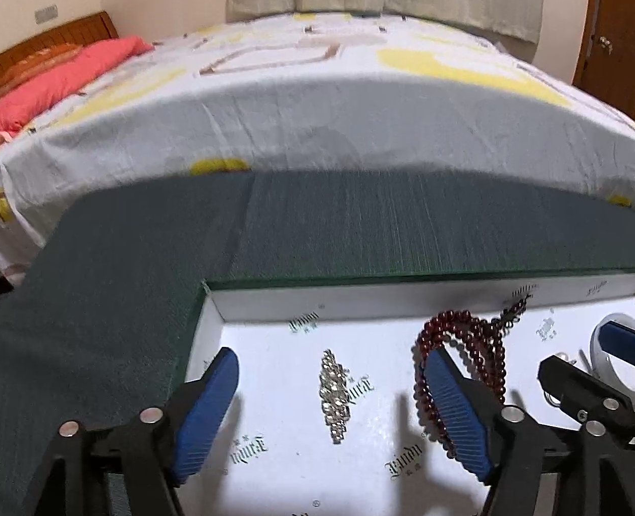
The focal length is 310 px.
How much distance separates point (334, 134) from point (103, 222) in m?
0.265

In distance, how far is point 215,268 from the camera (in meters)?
0.217

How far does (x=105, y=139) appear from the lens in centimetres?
32.8

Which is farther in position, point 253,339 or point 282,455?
point 253,339

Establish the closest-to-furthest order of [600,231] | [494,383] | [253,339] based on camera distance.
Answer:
[494,383]
[253,339]
[600,231]

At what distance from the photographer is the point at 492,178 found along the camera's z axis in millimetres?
294

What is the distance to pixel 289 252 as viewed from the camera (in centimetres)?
23.0

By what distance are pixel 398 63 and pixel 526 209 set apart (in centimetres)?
23.1

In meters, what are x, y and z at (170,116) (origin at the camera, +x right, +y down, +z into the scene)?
(-0.176, -0.168, 0.313)

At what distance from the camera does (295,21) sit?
0.944 metres

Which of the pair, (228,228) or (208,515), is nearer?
(208,515)

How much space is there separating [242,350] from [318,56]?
1.328 ft

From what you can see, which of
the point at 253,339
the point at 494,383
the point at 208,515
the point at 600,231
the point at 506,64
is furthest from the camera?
the point at 506,64

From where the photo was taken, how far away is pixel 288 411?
0.133 m

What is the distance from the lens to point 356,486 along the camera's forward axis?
0.350 feet

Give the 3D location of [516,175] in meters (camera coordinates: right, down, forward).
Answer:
(0.227, -0.099, 0.297)

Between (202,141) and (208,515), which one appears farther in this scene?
(202,141)

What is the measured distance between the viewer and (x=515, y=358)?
13.8 cm

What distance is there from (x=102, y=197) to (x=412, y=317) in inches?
14.88

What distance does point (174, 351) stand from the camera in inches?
6.36

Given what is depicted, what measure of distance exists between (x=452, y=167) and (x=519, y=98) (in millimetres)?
120

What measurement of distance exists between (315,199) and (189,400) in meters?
0.220

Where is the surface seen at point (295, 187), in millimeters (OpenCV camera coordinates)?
(-21, -67, 291)
